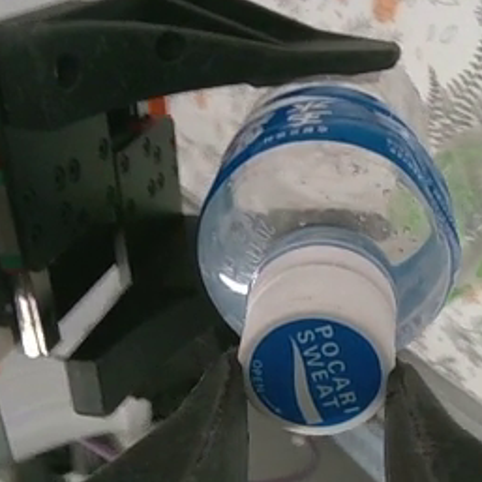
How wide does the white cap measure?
roughly 2.8 cm
